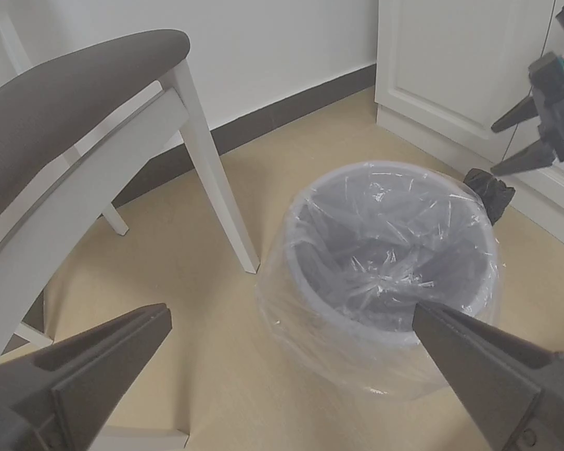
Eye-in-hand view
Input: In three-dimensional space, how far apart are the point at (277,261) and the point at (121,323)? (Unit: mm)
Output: Between the point at (277,261) and the point at (121,323), the distance is 213 millimeters.
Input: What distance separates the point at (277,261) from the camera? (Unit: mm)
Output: Looking through the camera, the point at (277,261) is about 287 millimeters away.
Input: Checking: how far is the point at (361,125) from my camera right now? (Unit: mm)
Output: Along the camera's viewing axis, the point at (361,125) is 792 millimeters out.
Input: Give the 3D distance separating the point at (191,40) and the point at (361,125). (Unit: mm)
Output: Measured point to point, the point at (191,40) and the point at (361,125) are 559 millimeters apart.
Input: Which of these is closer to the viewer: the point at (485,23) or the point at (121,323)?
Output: The nearer to the camera, of the point at (485,23) and the point at (121,323), is the point at (121,323).
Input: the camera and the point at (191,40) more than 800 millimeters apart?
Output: Nope
